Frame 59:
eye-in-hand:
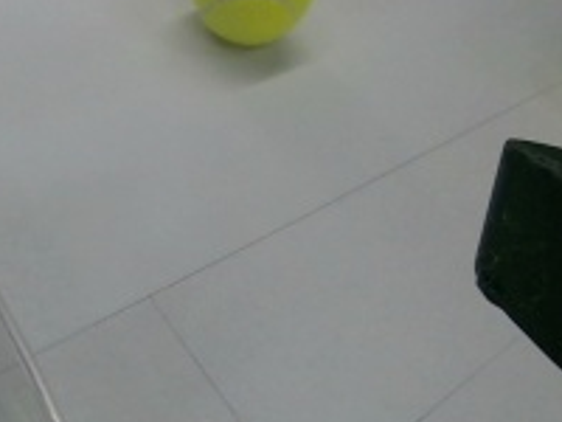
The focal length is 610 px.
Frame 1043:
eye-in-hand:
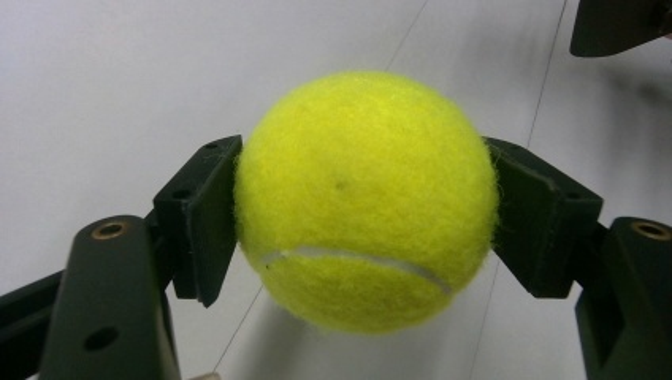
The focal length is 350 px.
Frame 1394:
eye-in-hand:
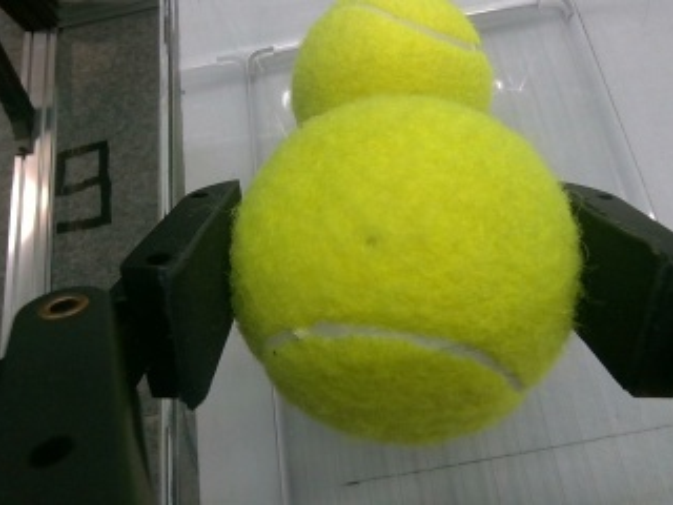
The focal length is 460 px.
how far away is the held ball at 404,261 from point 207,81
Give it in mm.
about 184 mm
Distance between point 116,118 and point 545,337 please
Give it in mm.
about 1159 mm
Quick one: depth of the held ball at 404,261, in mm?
about 57 mm
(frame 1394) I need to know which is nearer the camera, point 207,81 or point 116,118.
point 207,81
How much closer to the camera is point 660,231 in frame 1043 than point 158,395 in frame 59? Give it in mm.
135 mm
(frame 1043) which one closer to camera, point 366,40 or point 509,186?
point 509,186
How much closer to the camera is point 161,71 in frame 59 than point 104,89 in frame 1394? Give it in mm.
770 mm
